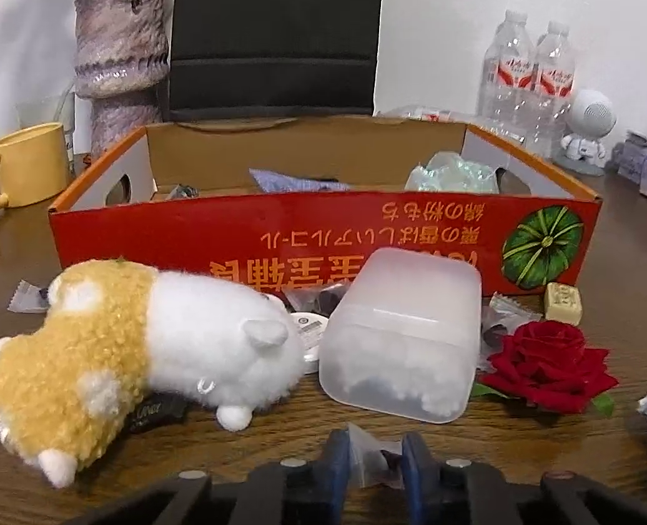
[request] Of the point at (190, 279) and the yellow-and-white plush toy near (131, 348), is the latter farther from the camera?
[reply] no
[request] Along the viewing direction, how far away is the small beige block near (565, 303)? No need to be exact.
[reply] approximately 261 mm
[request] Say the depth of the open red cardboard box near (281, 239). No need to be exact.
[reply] approximately 247 mm
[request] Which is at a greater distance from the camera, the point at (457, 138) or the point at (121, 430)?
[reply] the point at (457, 138)
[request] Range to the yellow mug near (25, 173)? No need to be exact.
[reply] approximately 442 mm
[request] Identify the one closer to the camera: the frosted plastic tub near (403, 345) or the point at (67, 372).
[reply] the point at (67, 372)
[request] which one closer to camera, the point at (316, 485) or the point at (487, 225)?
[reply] the point at (316, 485)
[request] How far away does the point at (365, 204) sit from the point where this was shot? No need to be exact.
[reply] approximately 242 mm
